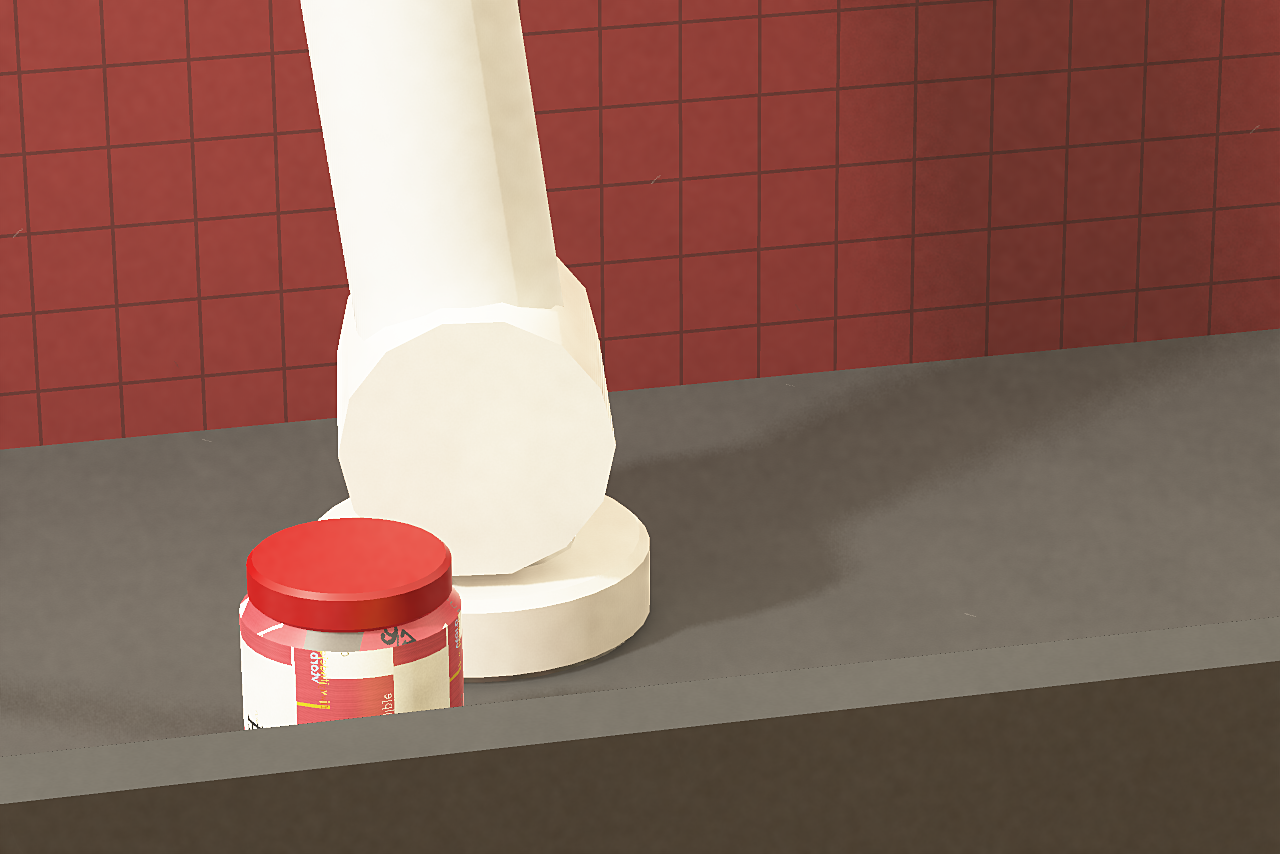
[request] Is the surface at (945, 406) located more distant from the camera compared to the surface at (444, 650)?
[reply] Yes.
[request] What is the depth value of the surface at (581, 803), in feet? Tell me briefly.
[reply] 2.8 feet from the camera.
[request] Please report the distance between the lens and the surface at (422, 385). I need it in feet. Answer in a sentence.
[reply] I'd say 5.6 feet.
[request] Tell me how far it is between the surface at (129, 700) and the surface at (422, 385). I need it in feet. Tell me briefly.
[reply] Close to 0.6 feet.
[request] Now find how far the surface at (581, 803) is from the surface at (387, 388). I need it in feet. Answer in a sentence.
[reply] It's about 2.8 feet.
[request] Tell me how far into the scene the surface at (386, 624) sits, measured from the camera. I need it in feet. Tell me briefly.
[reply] 5.2 feet.
